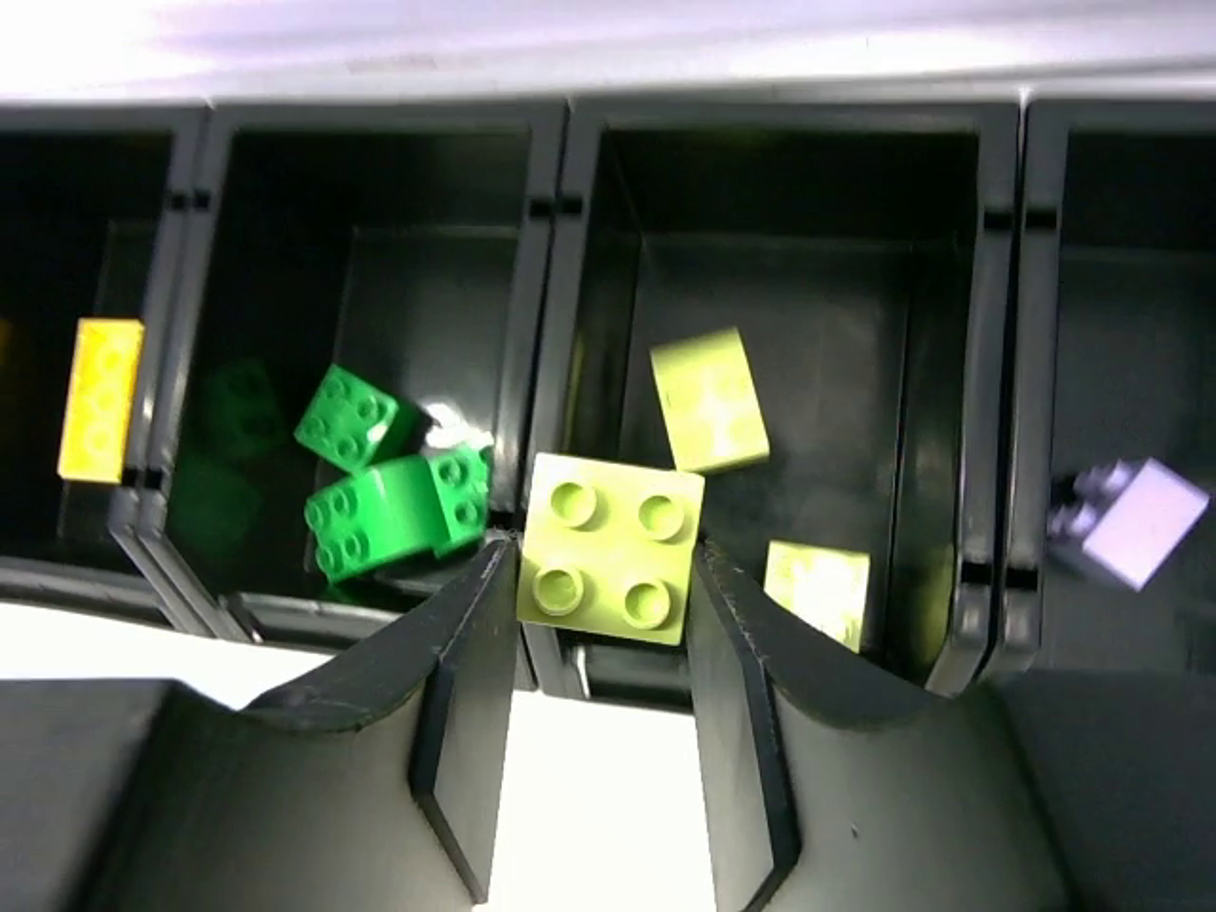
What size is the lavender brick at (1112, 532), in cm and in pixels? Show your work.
Real span ~ 3.7 cm
Edge pixels: (1083, 573), (1162, 466)
Span in pixels = sqrt((1162 - 1083)**2 + (573 - 466)**2) = 133 px
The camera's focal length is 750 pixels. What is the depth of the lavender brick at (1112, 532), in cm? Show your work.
Depth = focal length * real span / span in pixels = 750 * 3.7 / 133 = 20.9 cm
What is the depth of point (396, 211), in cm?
28.5
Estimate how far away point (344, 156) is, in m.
0.24
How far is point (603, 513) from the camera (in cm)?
13.8
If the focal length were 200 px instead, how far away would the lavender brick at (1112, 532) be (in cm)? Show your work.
Depth = focal length * real span / span in pixels = 200 * 3.7 / 133 = 5.6 cm
